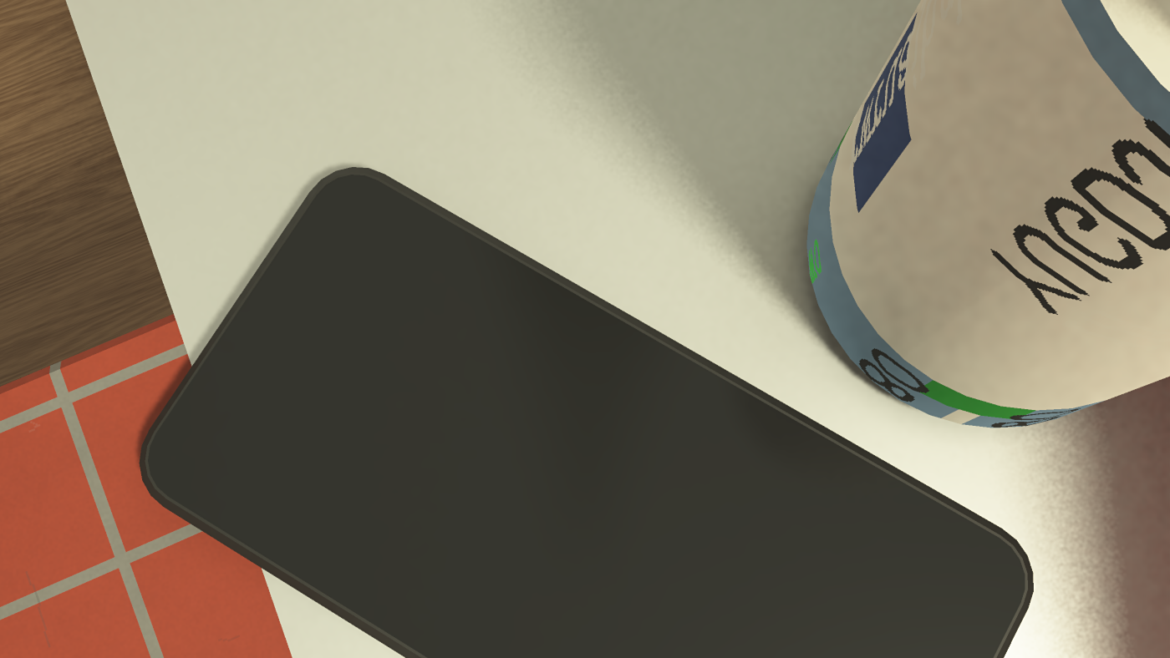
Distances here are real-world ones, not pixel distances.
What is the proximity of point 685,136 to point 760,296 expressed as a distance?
0.109 feet

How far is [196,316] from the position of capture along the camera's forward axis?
0.217 m

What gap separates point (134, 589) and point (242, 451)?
3.1 centimetres

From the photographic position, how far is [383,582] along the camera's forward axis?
0.199 m

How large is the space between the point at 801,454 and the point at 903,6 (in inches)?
3.55

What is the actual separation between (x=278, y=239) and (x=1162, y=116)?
0.498ft

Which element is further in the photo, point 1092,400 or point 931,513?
point 931,513

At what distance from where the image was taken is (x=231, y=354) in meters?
0.207

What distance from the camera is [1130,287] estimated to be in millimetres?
126

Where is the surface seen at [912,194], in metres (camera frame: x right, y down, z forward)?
(0.041, -0.017, 0.152)

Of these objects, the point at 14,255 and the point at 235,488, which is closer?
the point at 235,488

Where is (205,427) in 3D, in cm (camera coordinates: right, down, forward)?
(-6.4, 1.7, 20.4)

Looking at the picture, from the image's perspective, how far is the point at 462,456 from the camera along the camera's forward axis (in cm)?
20.3

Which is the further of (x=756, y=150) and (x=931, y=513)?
(x=756, y=150)

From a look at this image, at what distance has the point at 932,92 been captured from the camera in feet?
0.453

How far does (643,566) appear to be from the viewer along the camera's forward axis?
199 millimetres

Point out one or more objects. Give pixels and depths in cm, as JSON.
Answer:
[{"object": "phone", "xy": [545, 467], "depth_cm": 20.3}]

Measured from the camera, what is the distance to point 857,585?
0.652 feet
